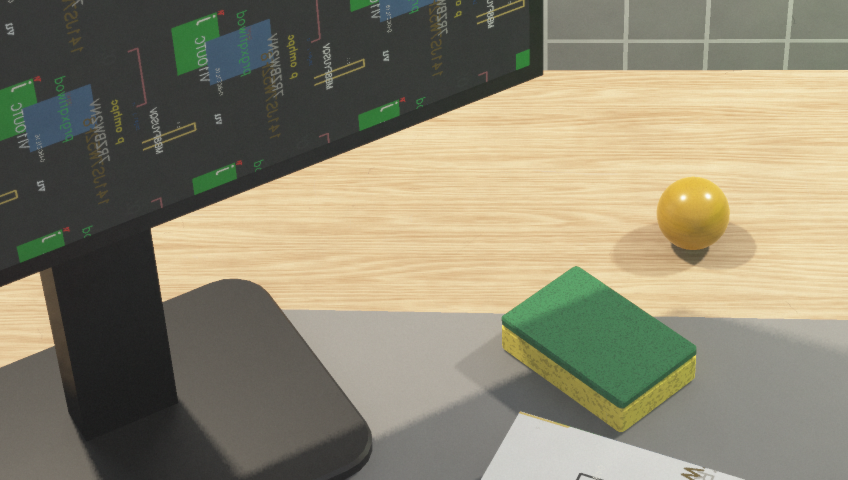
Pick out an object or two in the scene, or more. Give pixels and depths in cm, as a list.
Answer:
- ball (693, 213): 133.4 cm

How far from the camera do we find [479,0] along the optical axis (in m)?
1.192

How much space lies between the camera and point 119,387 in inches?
48.89

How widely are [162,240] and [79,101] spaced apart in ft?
0.973

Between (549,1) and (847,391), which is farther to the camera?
(549,1)

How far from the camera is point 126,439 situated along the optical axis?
1.254m

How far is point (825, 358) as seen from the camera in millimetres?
1293

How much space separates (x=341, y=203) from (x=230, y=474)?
0.233 m

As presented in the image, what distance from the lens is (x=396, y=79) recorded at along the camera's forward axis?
1.196 meters

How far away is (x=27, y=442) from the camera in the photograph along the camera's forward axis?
1255 millimetres

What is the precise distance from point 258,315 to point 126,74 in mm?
254

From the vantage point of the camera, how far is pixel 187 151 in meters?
1.152

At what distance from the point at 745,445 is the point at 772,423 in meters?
0.022

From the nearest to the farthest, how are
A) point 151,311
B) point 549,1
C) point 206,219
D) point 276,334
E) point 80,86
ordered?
point 80,86, point 151,311, point 276,334, point 206,219, point 549,1

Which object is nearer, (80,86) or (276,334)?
(80,86)

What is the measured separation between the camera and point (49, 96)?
3.568 ft

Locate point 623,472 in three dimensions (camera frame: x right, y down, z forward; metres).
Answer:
(0.102, 0.119, 1.189)

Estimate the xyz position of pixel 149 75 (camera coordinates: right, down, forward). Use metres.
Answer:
(-0.132, -0.079, 1.111)
